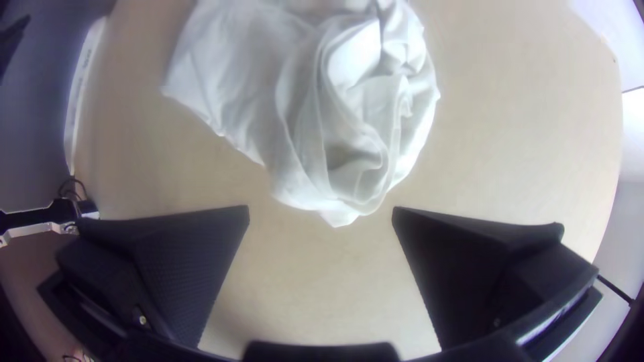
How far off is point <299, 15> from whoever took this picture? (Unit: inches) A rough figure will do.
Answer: 6 inches
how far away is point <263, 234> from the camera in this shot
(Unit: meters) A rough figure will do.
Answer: 0.22 meters
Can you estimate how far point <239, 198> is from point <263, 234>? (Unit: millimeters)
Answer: 46 millimeters
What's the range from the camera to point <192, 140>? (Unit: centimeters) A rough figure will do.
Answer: 24 centimeters
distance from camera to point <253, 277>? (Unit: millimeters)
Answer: 229 millimeters
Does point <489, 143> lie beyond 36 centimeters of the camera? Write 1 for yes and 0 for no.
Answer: 0
